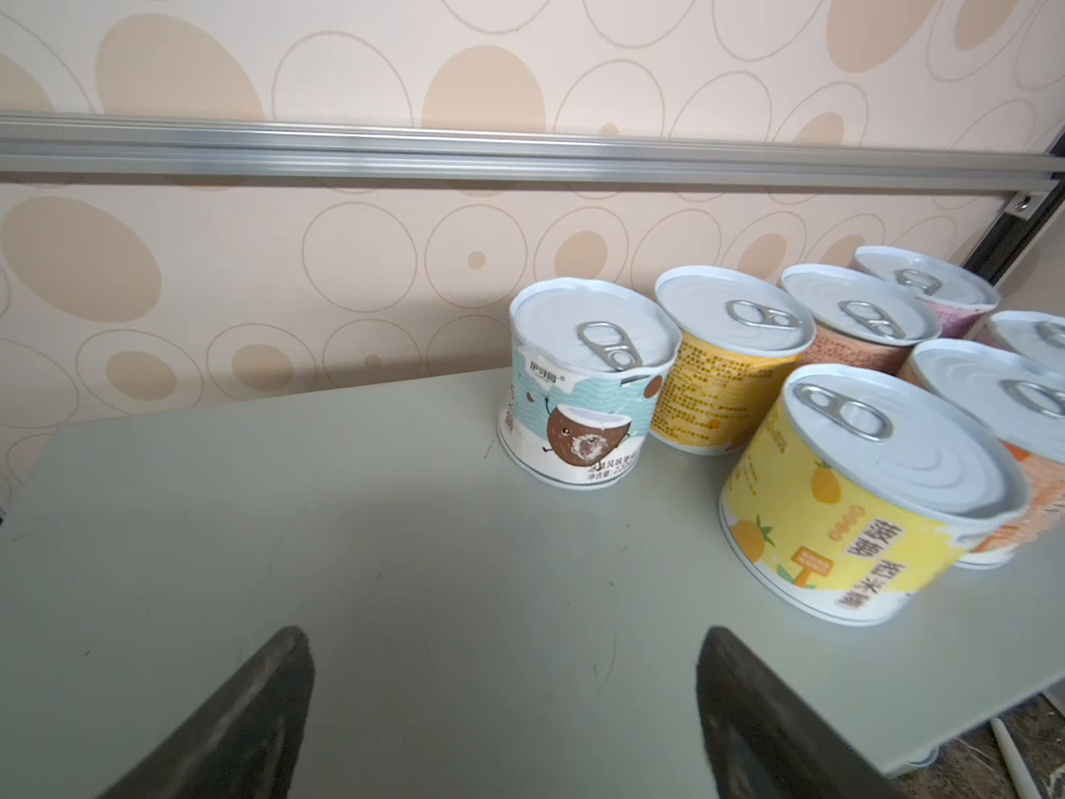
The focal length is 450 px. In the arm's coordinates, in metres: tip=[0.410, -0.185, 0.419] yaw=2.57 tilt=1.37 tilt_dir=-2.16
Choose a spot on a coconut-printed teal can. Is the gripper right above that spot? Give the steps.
Coconut-printed teal can: pixel (583, 394)
Going straight down, the gripper lands at: (480, 755)
Gap right in the image: about 0.033 m
Gap up in the image: about 0.094 m
Image right, in the arm's axes = (cos(yaw), sin(yaw)) = (cos(2.57), sin(2.57)) = (-0.841, 0.541)
Image up, in the arm's axes = (-sin(yaw), cos(yaw)) = (-0.541, -0.841)
Move = gap right * image right + gap up * image up = 0.033 * (-0.841, 0.541) + 0.094 * (-0.541, -0.841) = (-0.079, -0.061) m
New position = tip + move = (0.410, -0.185) + (-0.079, -0.061) = (0.331, -0.246) m
Length of the move = sqrt((-0.079)^2 + (-0.061)^2) = 0.100 m
Lined up (within 0.02 m)? 0.100 >= 0.02, so no
